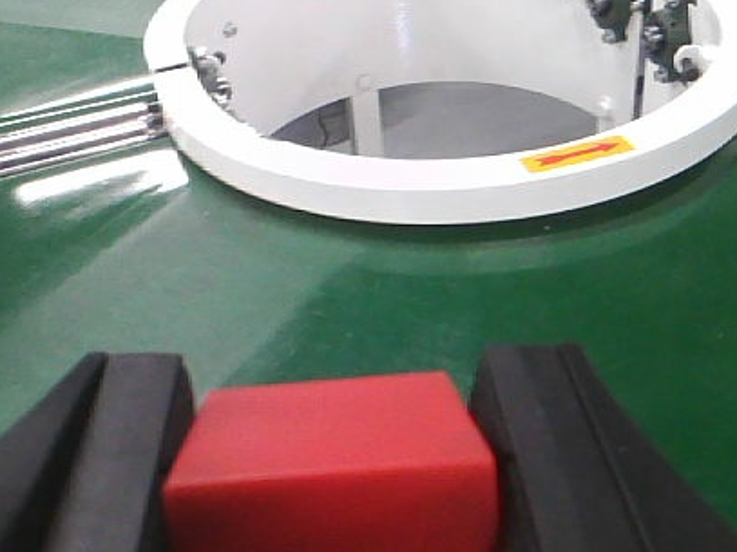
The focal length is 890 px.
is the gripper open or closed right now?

it looks closed on a red block, with a finger on each side of it.

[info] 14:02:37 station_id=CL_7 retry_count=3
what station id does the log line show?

CL_7

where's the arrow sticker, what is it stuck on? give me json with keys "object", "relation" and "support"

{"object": "arrow sticker", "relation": "on", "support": "white ring"}

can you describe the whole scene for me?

a red block sits between two dark gripper fingers at the bottom of the view, over a shiny green surface. beyond it there's a big white ring around a round opening, with a yellow and red arrow sticker on its rim. some shiny metal rods run in from the left, and there are metal fittings at the ring's edges.

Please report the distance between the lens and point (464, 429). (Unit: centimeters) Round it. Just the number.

11

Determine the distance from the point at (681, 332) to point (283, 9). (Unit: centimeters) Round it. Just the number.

72

